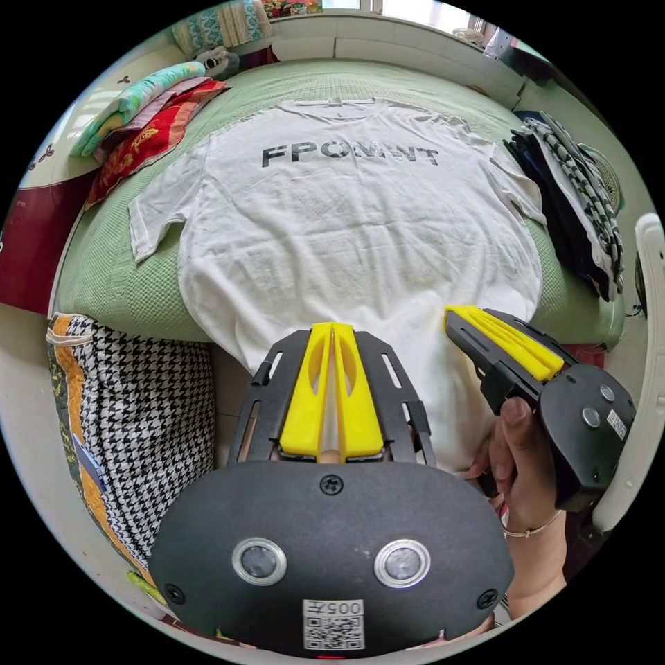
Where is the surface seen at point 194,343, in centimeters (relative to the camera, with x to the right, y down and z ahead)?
(-44.8, 1.8, 52.5)

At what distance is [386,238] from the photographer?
207 millimetres

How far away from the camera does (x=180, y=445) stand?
41.6cm

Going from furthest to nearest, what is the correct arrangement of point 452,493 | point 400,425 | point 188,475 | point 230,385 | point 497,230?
point 230,385 > point 188,475 > point 497,230 > point 400,425 > point 452,493

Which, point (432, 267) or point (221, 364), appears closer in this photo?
point (432, 267)

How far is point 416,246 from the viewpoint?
0.674ft

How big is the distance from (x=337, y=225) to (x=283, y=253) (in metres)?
0.071

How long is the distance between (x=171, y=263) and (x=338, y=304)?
9.85 inches

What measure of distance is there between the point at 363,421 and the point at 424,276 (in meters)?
0.193

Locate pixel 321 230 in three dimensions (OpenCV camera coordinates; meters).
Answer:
(-0.018, -0.127, 0.209)

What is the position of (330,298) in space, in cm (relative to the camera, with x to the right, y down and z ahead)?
(-0.6, -4.3, 21.0)

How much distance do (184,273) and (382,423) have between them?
0.277 m

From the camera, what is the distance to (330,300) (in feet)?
0.688

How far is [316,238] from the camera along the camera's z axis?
0.209 meters

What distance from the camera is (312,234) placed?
0.209m

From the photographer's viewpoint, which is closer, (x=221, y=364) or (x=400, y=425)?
(x=400, y=425)

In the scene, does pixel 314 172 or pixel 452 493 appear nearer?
pixel 452 493

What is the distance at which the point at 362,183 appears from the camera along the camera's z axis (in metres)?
0.211

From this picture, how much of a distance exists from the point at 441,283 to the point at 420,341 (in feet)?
0.248

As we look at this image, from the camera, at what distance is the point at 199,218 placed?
0.673ft

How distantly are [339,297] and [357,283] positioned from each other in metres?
0.025

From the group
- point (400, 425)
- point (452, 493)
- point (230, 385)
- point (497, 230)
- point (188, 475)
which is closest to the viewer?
point (452, 493)

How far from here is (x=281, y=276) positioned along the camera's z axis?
20.9 centimetres
